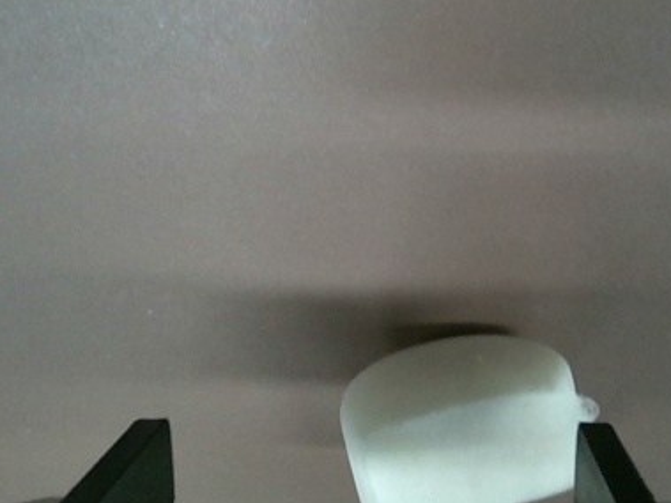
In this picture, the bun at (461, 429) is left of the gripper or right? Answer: right
